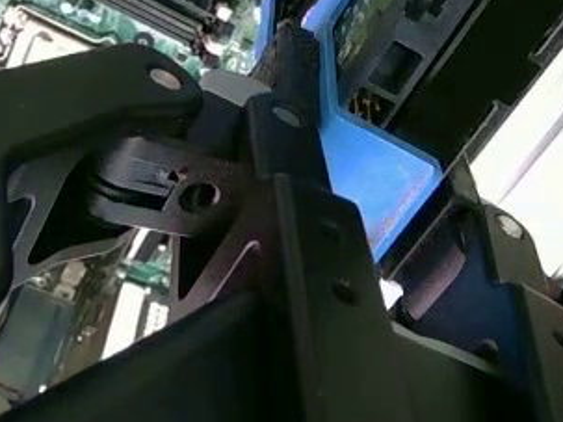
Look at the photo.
So how far is pixel 17,123 from pixel 435,21? (Unit: centimetres)
approximately 7.8 cm
How much farther from the camera is pixel 97,320 than pixel 17,123? (Unit: centimetres)
approximately 37.9 cm
How long would a straight line from pixel 537,149 to pixel 75,99 be? (Unit: centimetres)
approximately 42.7 cm
How far into the scene is pixel 75,99, counting from the camera? (Unit: centimetres)
approximately 9.4 cm
Does pixel 537,149 or pixel 435,21 sit farther from the camera?
pixel 537,149
What's the camera depth reading for pixel 194,60? (Unit: centimetres)
approximately 41.6 cm
How far away does pixel 56,114 sit from the point where this was shot? (Unit: centimetres)
approximately 9.1 cm
Pixel 97,320 from pixel 56,114, distance? (Unit: centimetres)
approximately 39.3 cm
